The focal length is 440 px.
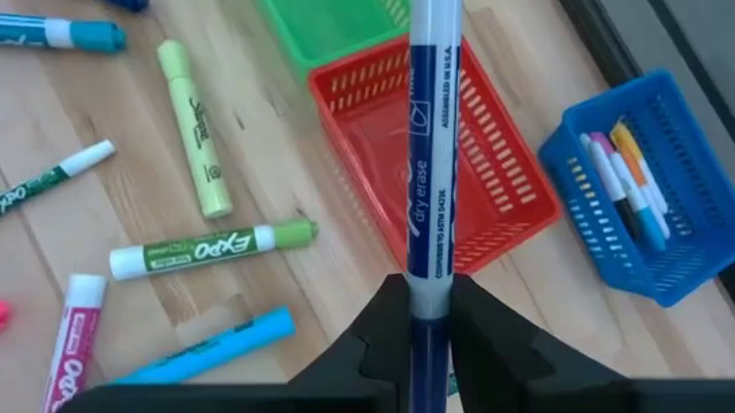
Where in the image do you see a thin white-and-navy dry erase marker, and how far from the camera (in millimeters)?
(431,145), 86 millimeters

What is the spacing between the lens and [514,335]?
7.1cm

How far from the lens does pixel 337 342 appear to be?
7.1 centimetres

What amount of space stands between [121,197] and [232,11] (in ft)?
0.50

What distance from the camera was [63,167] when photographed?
26.9 cm

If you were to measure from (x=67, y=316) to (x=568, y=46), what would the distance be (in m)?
0.43

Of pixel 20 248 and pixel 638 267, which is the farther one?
pixel 638 267

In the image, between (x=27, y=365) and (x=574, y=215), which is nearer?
(x=27, y=365)

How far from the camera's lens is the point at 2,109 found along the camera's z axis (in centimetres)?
27.6

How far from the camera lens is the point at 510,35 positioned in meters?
0.37

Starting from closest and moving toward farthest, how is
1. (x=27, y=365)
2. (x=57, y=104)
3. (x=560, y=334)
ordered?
1. (x=27, y=365)
2. (x=57, y=104)
3. (x=560, y=334)

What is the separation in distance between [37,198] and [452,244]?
27.9cm

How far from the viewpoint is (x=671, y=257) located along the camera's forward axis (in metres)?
0.34

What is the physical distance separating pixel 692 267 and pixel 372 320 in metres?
0.34

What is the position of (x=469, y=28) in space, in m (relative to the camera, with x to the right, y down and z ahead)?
(0.086, -0.150, 0.366)

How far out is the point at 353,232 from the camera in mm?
306

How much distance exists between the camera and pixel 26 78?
0.28m

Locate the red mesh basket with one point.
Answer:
(496, 172)

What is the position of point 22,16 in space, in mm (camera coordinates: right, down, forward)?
(-210, -116, 276)
